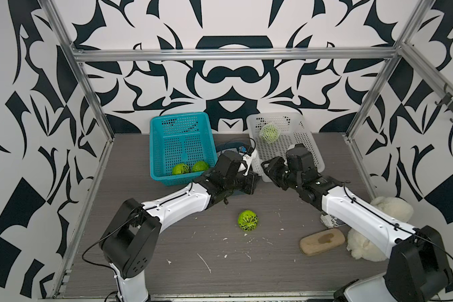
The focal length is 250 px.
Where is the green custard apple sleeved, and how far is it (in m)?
(269, 133), 1.131 m
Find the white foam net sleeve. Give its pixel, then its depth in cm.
(269, 132), 112.8 cm
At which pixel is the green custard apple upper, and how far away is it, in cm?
(247, 221), 88.0 cm
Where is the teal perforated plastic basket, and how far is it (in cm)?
(175, 139), 120.1 cm
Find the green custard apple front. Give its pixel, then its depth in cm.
(179, 169), 101.2 cm
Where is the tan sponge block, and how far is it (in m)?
(310, 244), 0.861 m
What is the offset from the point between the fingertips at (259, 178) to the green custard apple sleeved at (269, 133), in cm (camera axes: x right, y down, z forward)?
8.5, -18.1, 26.2
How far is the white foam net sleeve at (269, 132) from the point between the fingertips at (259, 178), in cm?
32.9
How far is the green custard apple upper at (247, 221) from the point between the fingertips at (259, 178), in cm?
15.4
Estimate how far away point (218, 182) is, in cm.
69.6
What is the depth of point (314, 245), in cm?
85.6
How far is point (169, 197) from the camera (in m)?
0.559
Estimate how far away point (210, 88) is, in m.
1.085
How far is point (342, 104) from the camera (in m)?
1.154
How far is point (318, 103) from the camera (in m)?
1.152
